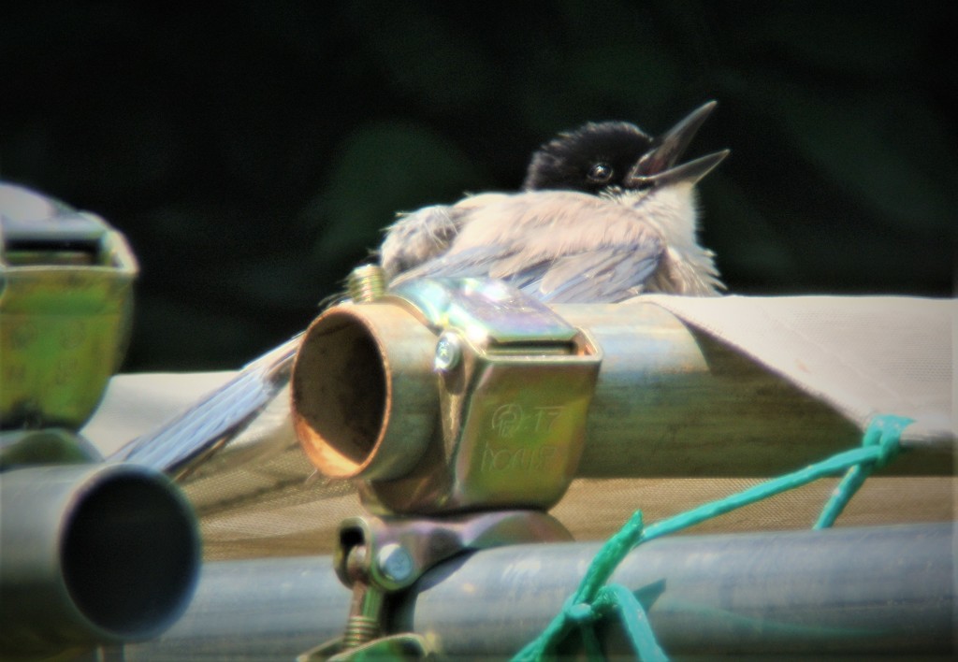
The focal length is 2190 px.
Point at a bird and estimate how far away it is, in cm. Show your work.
Location: (521, 240)
Edge pixels: (114, 456), (727, 154)
Span in pixels = sqrt((727 - 114)^2 + (456 - 154)^2) = 683 px
Real span ≈ 20.0 cm
Depth = focal length * real span / span in pixels = 2190 * 20.0 / 683 = 64.1 cm
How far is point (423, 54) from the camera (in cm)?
66.7
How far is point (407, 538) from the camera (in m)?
0.324
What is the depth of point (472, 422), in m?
0.324
